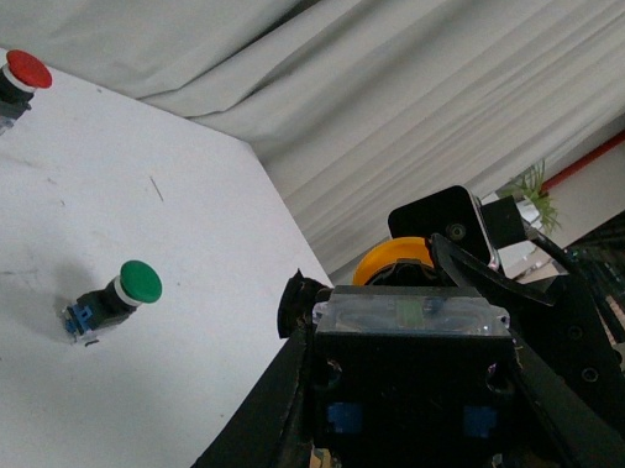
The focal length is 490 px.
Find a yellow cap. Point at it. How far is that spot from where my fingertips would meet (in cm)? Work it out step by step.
Where the fingertips would meet: pixel (397, 325), depth ≈ 10.2 cm
Yellow cap: pixel (404, 248), depth ≈ 16.1 cm
Forward = object depth - fingertip depth = 16.1 - 10.2 = 5.9 cm
Right of the fingertips ≈ 0.8 cm
Down from the fingertips ≈ -1.2 cm
Distance = √(forward² + right² + down²) = √(5.9² + 0.8² + (-1.2)²) = 6.1 cm
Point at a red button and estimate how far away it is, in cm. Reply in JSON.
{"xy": [27, 69], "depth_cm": 41.0}
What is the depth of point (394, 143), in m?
1.152
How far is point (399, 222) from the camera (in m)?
0.235
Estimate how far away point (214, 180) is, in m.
0.752
